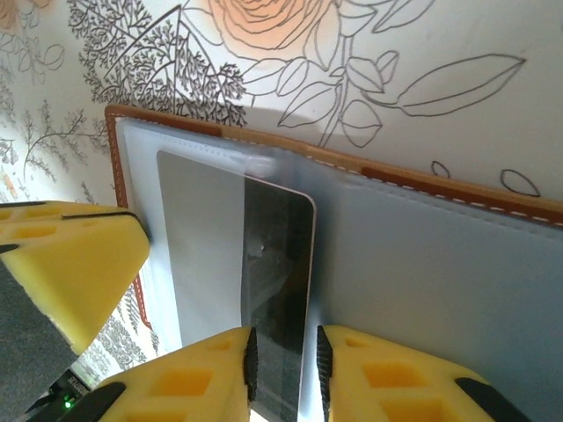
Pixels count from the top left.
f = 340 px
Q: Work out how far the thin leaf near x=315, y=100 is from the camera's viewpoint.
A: approx. 7.7 centimetres
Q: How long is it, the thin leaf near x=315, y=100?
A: approx. 1.4 centimetres
